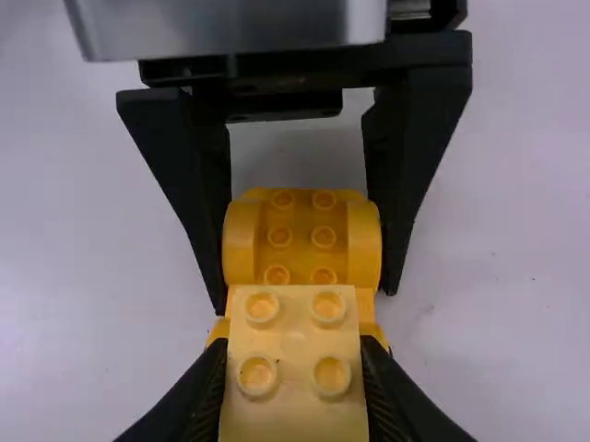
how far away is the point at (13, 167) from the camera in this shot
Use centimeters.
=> 19.3
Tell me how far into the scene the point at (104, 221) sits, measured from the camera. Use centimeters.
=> 17.3
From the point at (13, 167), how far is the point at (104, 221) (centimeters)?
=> 7.0
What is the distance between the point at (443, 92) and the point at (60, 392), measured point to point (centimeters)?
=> 17.1
